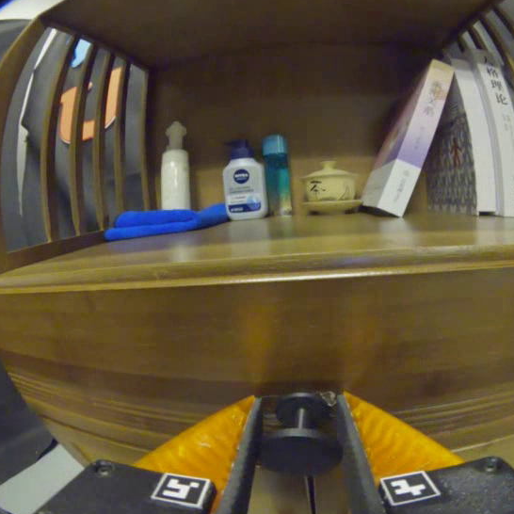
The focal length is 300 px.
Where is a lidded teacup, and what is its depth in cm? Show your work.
Location: (329, 186)
Edges: (304, 188), (357, 185)
Size in the image = √((357 − 304)² + (188 − 185)²) = 53 px
True size ≈ 7.0 cm
Distance = focal length × true size / size in the image = 300 × 7.0 / 53 = 39.6 cm
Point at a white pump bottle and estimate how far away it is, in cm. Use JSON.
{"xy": [174, 167], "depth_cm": 40.7}
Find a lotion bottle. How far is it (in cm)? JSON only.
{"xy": [245, 186], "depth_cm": 41.3}
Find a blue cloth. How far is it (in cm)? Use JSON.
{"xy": [160, 221], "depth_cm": 32.9}
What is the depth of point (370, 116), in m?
0.404
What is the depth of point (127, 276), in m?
0.131
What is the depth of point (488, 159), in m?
0.266
